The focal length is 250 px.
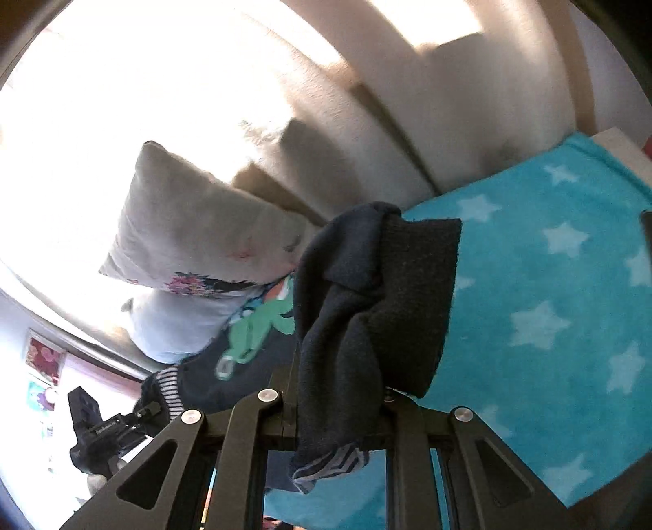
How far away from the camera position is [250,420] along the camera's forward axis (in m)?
0.067

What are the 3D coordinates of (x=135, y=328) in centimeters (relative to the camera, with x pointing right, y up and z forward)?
(-47.3, -12.4, 49.5)

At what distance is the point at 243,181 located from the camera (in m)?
0.311

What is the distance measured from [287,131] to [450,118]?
0.681ft

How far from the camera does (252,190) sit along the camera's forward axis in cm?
32.0

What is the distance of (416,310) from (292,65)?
10.32 inches

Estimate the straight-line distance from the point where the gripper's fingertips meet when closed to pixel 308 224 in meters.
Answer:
0.283

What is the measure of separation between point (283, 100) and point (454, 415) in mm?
313

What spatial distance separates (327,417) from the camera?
7.2 centimetres

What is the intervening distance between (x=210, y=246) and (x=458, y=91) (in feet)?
1.247

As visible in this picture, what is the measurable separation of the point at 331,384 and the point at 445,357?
0.188m

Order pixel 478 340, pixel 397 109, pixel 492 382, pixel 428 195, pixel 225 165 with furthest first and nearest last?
pixel 428 195
pixel 225 165
pixel 397 109
pixel 478 340
pixel 492 382

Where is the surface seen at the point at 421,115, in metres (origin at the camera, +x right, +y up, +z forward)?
(0.119, 0.196, 0.237)

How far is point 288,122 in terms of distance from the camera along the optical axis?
0.851ft

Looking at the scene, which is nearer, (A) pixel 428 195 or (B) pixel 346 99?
(B) pixel 346 99

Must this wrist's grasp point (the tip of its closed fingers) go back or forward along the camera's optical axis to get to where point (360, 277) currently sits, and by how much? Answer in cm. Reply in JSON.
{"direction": "back", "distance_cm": 4.5}

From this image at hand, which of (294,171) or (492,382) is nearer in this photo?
(492,382)

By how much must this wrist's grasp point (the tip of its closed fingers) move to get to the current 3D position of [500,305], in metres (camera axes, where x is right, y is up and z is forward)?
(0.174, 0.011, 0.070)

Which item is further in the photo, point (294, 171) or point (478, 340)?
point (294, 171)

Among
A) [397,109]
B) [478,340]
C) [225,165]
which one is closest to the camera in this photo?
[478,340]

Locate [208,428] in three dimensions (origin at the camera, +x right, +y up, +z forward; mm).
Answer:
(-37, -49, 65)

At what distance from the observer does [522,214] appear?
21.4 centimetres

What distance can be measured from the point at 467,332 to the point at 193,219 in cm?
32.3

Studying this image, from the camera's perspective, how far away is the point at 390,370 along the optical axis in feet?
0.260

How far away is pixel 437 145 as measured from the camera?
0.270 metres

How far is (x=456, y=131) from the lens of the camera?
0.828 feet

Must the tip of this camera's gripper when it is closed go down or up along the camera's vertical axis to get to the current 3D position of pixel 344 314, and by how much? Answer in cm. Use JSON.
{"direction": "up", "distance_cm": 2.5}
